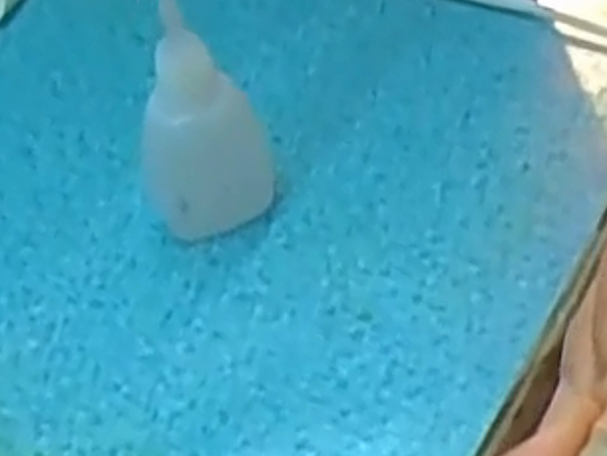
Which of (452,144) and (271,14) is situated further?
(271,14)

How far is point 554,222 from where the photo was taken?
1.148 ft

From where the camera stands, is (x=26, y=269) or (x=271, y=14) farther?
(x=271, y=14)

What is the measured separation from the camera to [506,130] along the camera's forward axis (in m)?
0.373

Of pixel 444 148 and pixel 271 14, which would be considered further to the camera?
pixel 271 14

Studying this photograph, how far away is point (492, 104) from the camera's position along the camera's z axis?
38.1 cm

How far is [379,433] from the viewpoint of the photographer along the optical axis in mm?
312

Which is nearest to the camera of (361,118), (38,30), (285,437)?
(285,437)

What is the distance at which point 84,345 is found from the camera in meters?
0.341

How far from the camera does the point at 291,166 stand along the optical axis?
37.4cm

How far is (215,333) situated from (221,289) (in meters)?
0.015

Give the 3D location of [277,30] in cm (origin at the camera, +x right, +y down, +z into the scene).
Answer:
(-0.9, -6.8, 41.3)

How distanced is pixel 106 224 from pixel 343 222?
0.233 feet

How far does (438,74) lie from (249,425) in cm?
13.8

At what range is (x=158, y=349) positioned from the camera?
33.6cm

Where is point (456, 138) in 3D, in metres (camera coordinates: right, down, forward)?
(0.048, -0.028, 0.375)

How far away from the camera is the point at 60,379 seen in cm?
33.5

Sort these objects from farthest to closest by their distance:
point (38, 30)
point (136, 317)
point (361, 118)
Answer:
point (38, 30) → point (361, 118) → point (136, 317)

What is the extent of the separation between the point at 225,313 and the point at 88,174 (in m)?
0.071

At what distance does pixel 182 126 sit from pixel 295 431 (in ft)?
0.279

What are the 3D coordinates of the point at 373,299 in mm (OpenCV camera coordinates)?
(20, 20, 339)

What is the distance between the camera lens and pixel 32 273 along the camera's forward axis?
1.174 ft
